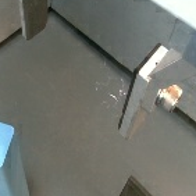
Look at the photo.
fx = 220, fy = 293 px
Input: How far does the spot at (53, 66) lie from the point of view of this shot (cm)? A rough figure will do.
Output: Looks like 33 cm.
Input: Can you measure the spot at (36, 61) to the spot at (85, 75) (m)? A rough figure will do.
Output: Best guess: 0.08 m.
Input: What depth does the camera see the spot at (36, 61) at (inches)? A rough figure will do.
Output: The spot at (36, 61) sits about 13 in away.
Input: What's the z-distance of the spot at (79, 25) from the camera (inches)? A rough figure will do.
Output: Roughly 15 in.
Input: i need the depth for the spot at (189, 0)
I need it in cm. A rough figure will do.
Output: Approximately 7 cm.
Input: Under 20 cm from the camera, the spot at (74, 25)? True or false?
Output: false
